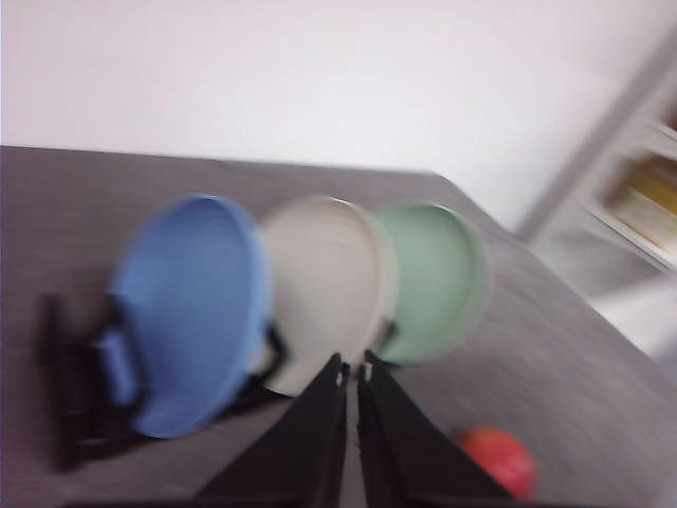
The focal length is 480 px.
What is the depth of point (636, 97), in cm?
153.8
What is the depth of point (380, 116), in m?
1.009
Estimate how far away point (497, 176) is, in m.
1.434
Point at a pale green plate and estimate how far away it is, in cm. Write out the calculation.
Location: (438, 248)
Edge pixels: (431, 204), (434, 355)
Span in pixels = √((434 − 431)² + (355 − 204)²) = 151 px
Real span ≈ 18.3 cm
Depth = focal length × real span / span in pixels = 480 × 18.3 / 151 = 58.2 cm
